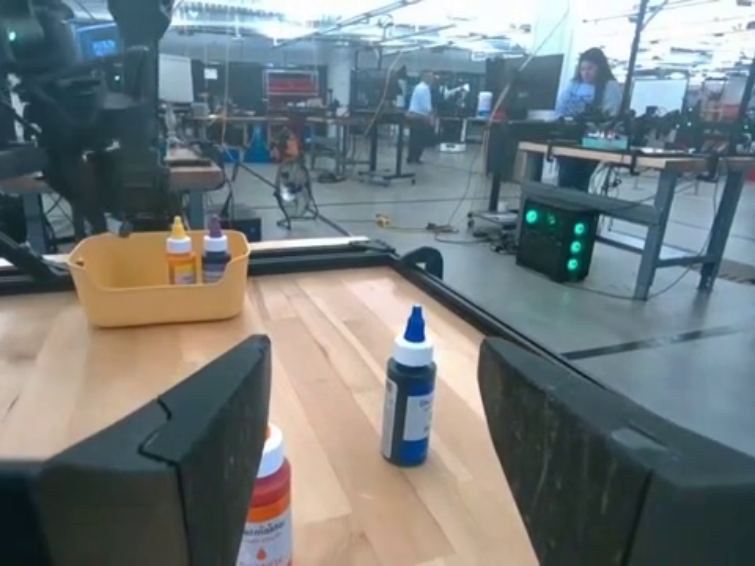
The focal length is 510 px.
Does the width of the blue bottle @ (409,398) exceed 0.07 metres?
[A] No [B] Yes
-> [A] No
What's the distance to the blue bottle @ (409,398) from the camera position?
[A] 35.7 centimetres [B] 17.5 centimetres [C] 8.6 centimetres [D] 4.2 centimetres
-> [A] 35.7 centimetres
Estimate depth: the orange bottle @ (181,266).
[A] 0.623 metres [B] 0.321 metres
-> [A] 0.623 metres
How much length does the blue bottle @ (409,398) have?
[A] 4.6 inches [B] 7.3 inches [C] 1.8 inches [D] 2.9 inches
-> [A] 4.6 inches
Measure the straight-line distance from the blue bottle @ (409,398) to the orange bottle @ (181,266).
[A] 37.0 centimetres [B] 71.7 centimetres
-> [A] 37.0 centimetres
